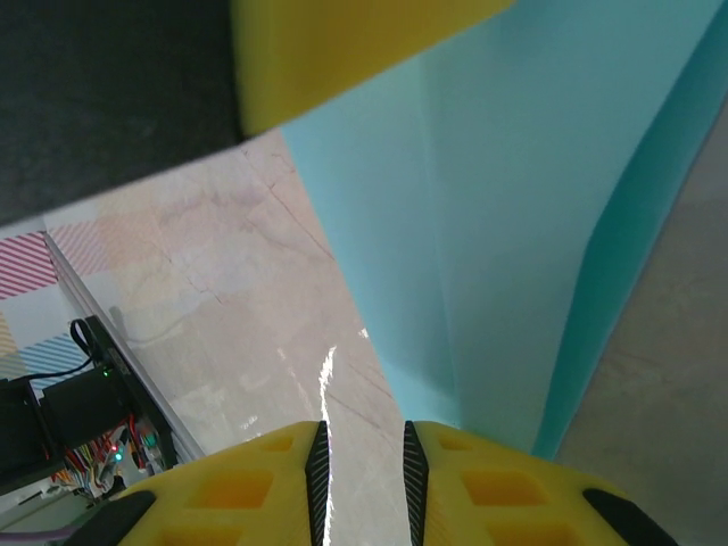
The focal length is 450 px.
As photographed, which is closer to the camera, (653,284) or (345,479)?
(653,284)

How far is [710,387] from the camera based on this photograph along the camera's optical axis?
6.1 centimetres

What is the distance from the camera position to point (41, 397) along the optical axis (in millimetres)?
385

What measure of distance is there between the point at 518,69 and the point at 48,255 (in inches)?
28.89

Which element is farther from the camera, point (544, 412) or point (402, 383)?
point (402, 383)

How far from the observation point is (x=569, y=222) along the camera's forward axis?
6.8cm

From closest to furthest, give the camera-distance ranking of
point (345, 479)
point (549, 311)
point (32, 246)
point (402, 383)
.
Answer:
point (549, 311) < point (402, 383) < point (345, 479) < point (32, 246)

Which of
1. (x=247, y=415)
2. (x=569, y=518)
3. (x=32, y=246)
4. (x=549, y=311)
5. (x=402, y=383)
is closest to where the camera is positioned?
(x=569, y=518)

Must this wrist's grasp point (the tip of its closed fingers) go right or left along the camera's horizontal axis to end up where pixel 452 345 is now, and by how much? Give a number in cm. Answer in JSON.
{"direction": "right", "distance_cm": 1.9}

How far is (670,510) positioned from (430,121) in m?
0.08

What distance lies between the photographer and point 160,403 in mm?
361

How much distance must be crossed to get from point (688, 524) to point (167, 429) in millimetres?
376

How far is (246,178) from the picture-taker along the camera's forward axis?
0.14 metres

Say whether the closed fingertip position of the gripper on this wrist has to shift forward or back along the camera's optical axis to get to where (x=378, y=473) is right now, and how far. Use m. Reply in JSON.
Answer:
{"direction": "forward", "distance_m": 0.044}

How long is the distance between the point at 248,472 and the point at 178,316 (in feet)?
0.63

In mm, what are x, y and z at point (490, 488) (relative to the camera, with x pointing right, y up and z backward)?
(21, -34, -70)

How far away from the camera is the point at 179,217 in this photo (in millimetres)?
194

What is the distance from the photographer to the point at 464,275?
3.43 inches

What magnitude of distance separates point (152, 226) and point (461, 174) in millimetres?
190

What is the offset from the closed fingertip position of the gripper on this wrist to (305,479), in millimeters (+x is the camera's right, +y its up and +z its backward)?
(-9, 4, 26)

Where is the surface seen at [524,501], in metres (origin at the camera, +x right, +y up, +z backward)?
(0.024, -0.033, -0.065)

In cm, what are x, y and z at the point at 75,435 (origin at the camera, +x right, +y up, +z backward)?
(-24.4, -13.9, -38.2)

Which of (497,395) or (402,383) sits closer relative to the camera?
(497,395)

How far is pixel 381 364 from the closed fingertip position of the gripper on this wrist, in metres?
0.03

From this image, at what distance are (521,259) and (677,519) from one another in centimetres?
4.8

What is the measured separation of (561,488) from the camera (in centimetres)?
6.2

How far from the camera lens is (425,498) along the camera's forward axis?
0.07m
